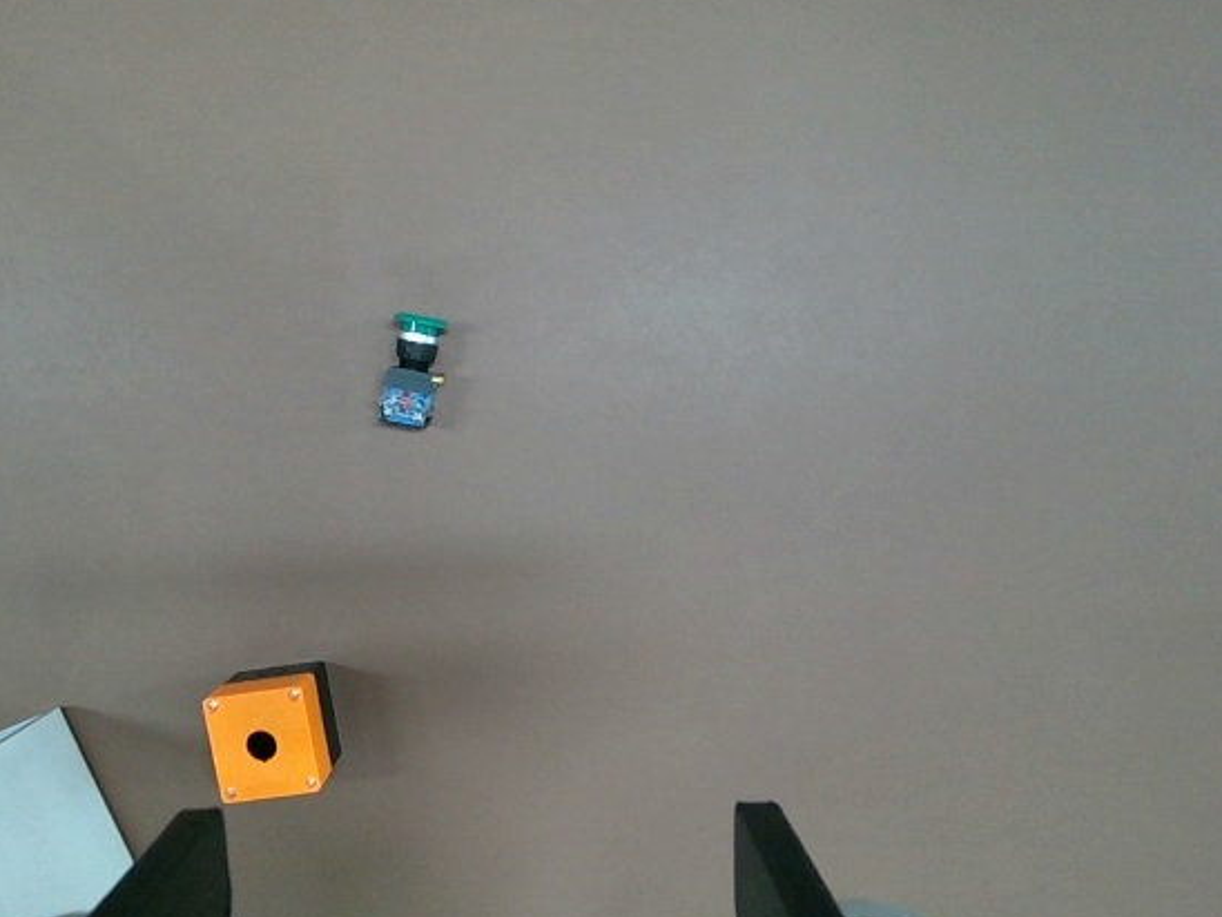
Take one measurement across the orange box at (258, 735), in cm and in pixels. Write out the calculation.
Real span ≈ 8.8 cm
Endpoints: (209, 745), (334, 722)
Apparent span = √((334 − 209)² + (745 − 722)²) = 127 px
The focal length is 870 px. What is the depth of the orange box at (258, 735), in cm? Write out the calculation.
Depth = focal length × real span / apparent span = 870 × 8.8 / 127 = 60.3 cm
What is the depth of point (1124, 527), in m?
0.636
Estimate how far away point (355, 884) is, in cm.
68.5
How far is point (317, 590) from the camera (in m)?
0.656
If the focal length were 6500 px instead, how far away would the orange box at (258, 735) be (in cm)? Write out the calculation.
Depth = focal length × real span / apparent span = 6500 × 8.8 / 127 = 450.4 cm
